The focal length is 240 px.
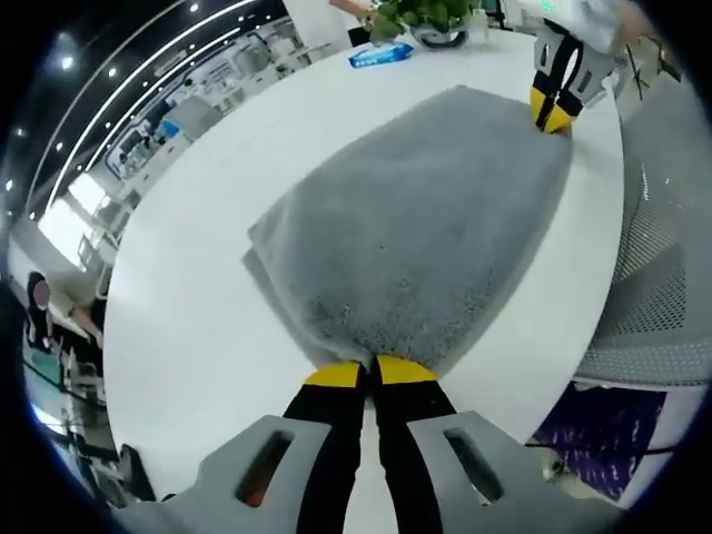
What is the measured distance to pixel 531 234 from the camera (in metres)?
0.13

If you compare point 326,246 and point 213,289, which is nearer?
point 326,246

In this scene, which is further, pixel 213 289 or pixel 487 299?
pixel 213 289

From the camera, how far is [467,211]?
14.4 cm

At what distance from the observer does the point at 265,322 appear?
0.16m

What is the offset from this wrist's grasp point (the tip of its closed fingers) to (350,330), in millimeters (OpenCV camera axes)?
(-5, -11, 3)

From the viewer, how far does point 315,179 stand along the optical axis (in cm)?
18.8

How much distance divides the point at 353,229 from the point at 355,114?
239 millimetres

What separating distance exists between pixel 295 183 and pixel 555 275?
252 millimetres

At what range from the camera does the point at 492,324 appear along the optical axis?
0.382ft

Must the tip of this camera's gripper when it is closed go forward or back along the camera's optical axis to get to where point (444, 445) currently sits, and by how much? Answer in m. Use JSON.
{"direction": "back", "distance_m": 0.078}

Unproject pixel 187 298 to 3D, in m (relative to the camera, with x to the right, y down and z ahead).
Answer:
(-0.195, 0.043, 0.204)

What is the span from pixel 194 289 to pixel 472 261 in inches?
10.34

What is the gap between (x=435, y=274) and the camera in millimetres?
131

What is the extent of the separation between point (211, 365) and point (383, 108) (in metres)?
0.36

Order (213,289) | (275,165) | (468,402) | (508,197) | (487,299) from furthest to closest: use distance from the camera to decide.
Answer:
(275,165)
(213,289)
(508,197)
(487,299)
(468,402)

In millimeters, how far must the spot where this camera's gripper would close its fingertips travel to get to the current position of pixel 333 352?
16

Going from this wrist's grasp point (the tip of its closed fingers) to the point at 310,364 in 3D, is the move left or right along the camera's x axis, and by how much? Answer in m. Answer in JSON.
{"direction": "left", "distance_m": 0.031}

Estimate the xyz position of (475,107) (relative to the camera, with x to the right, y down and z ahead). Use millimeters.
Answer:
(128, -176, 209)

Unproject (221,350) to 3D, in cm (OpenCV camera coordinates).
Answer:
(-11.7, 7.5, 15.8)

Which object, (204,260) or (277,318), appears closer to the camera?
(277,318)

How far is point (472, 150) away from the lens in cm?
17.3

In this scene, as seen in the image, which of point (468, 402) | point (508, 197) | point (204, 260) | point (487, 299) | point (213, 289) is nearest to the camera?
point (468, 402)

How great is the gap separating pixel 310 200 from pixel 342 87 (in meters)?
0.40

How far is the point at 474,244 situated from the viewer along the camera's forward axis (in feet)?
0.44

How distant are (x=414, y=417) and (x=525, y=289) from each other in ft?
0.34

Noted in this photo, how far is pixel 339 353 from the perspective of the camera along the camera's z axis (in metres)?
0.12
